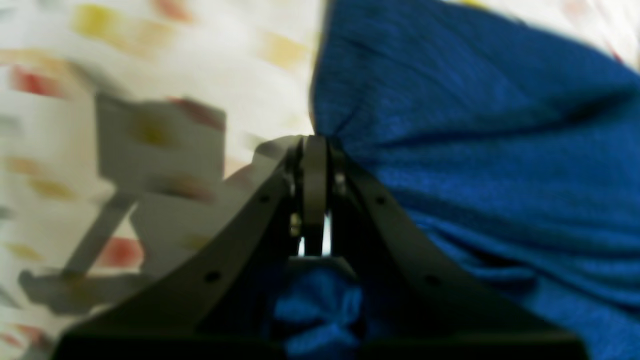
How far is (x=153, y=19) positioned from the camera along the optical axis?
96mm

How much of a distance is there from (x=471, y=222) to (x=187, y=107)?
0.129 m

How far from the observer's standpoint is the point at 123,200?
0.346 feet

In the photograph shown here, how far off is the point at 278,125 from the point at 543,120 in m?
0.128

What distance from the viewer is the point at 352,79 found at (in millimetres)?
112

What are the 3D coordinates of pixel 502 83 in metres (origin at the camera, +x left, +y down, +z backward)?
(-0.085, -0.045, -0.127)

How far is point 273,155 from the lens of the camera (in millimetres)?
113

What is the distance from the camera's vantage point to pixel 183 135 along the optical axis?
105mm

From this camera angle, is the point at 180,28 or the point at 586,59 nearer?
the point at 180,28

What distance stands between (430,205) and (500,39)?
80 mm

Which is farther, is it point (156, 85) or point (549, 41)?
point (549, 41)

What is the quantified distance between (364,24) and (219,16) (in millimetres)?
56

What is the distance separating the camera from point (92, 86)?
0.096 m

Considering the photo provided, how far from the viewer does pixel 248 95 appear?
0.349ft

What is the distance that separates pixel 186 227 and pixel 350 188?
0.069 meters

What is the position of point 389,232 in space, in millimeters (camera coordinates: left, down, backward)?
(-17, 13, -70)

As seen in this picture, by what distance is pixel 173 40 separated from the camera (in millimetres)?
98

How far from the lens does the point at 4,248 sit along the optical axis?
10.1cm

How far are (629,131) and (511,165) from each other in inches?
2.65

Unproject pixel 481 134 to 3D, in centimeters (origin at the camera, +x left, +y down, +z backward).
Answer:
(-7.3, -2.1, -12.4)
